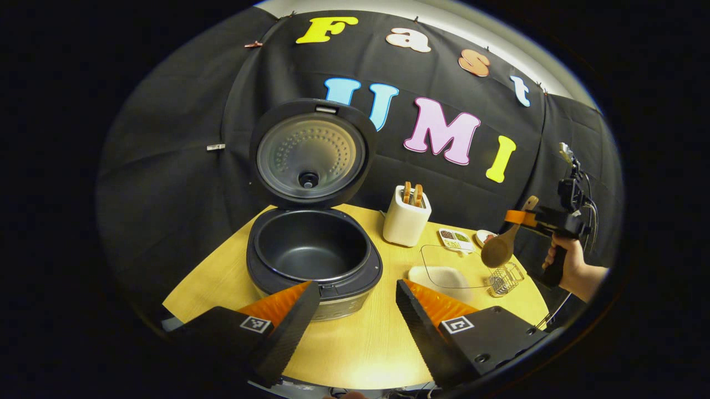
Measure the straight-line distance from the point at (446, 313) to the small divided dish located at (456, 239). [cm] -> approx 67.3 cm
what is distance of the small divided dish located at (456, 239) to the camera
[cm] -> The depth is 64.1 cm.
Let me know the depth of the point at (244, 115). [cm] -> The camera is 62.9 cm from the point at (244, 115).
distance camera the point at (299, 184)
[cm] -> Roughly 35.1 cm from the viewpoint.
